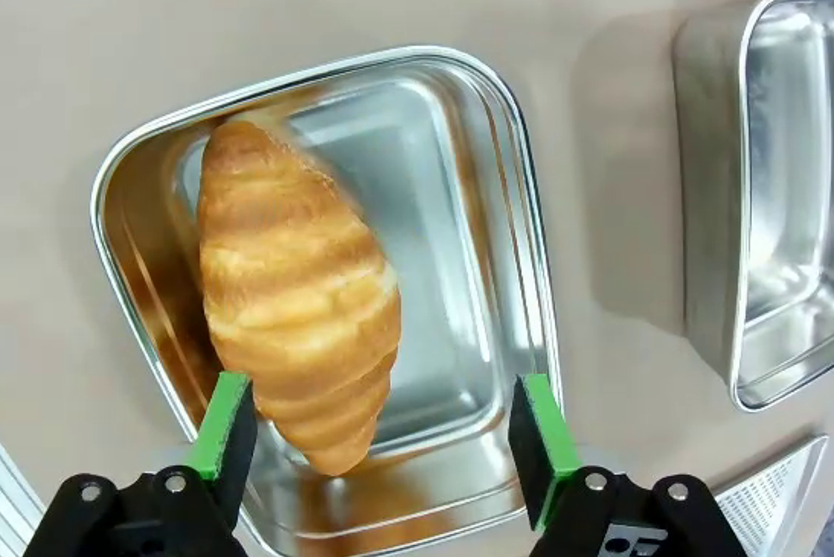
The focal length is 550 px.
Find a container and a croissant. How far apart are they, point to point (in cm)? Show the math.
Container: at (436, 244), depth ≈ 21.7 cm
Croissant: at (295, 290), depth ≈ 17.3 cm
Difference in the image plane ≈ 5.1 cm
Depth difference = 21.7 − 17.3 = 4.4 cm
Distance = √(difference in the image plane² + depth difference²) = √(5.1² + 4.4²) = 6.7 cm
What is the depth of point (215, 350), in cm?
18.7
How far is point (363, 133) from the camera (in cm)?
19.8
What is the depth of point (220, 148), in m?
0.174
